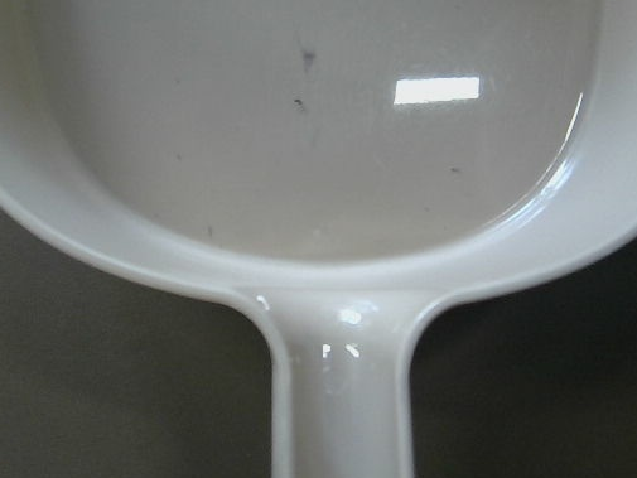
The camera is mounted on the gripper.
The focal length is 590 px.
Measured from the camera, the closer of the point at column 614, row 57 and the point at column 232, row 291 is the point at column 232, row 291.
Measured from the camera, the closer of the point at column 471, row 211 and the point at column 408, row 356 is the point at column 408, row 356.
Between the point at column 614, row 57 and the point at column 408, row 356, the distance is 0.140 m.
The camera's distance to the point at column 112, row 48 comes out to 0.195 m.
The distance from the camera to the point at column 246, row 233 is 0.195 m.
